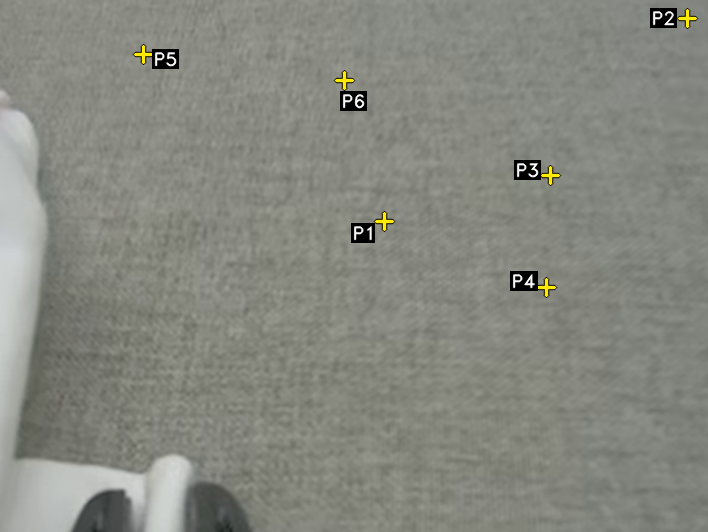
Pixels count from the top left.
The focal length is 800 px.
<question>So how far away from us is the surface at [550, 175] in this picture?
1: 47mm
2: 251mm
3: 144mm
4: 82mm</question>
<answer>3</answer>
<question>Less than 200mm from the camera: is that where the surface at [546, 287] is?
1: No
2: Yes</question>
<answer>2</answer>
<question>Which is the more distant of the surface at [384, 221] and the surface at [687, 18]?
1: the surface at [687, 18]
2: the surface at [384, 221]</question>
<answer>1</answer>
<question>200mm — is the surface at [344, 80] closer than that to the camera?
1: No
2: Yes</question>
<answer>2</answer>
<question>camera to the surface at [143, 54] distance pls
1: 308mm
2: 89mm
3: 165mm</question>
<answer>3</answer>
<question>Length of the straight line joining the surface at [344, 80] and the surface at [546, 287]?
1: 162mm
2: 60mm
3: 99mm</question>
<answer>2</answer>
